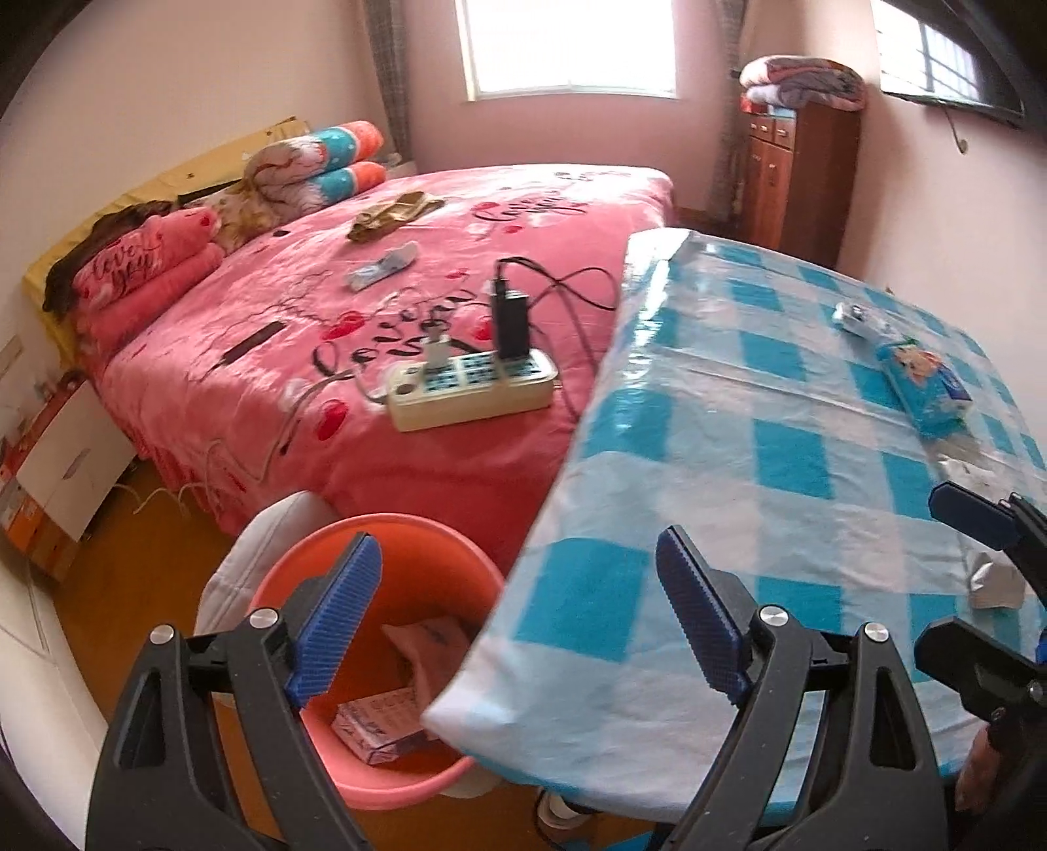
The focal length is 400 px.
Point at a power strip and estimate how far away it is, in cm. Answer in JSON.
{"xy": [478, 385], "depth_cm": 37.8}
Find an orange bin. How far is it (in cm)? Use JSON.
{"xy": [434, 571], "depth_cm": 31.6}
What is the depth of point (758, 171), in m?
1.46
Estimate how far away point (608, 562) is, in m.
0.17
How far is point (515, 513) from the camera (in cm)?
34.1
